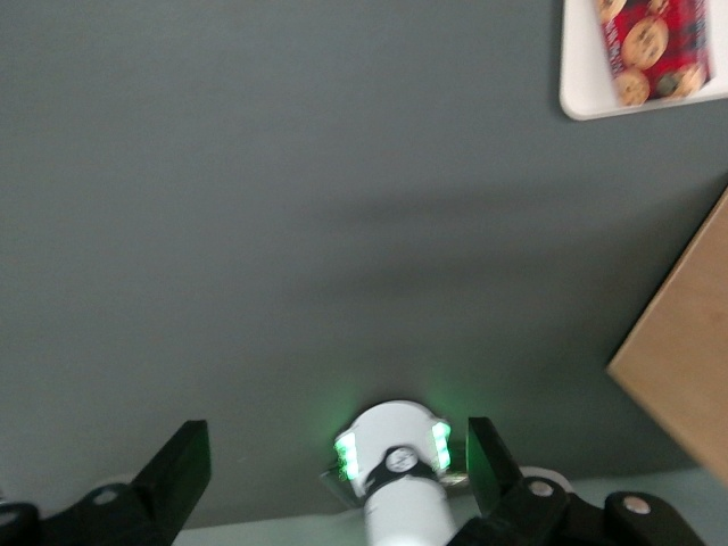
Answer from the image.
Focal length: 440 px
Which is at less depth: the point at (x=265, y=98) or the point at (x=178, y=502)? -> In the comparison between the point at (x=265, y=98) and the point at (x=178, y=502), the closer to the camera is the point at (x=178, y=502).
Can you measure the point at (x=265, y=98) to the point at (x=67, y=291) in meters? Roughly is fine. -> The segment joining the point at (x=265, y=98) and the point at (x=67, y=291) has a length of 0.38 m.
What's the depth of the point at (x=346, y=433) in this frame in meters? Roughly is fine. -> From the viewpoint of this photo, the point at (x=346, y=433) is 0.74 m away.
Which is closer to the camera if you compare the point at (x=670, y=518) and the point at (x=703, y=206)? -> Depth-wise, of the point at (x=670, y=518) and the point at (x=703, y=206), the nearer is the point at (x=670, y=518).
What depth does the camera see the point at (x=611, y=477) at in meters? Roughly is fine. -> The camera is separated from the point at (x=611, y=477) by 0.85 m.
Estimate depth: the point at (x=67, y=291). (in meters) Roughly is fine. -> The point at (x=67, y=291) is at a depth of 0.60 m.
